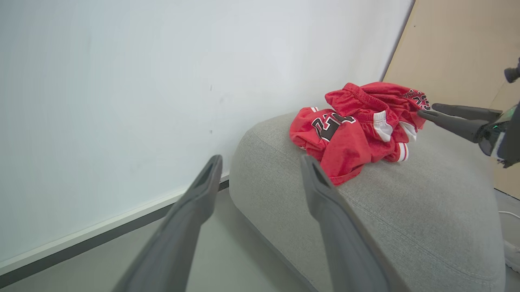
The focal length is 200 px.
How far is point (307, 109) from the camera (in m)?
0.45
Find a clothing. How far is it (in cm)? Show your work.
Location: (374, 123)
Opposite edges: (303, 148), (428, 103)
Apparent span = sqrt((428 - 303)**2 + (148 - 103)**2) = 133 px
Actual span ~ 24.6 cm
Distance from the camera = focal length * actual span / apparent span = 200 * 24.6 / 133 = 37.0 cm
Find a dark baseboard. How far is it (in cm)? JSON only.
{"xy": [107, 237], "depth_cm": 47.8}
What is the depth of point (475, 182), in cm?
37.5
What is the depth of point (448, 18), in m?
0.82
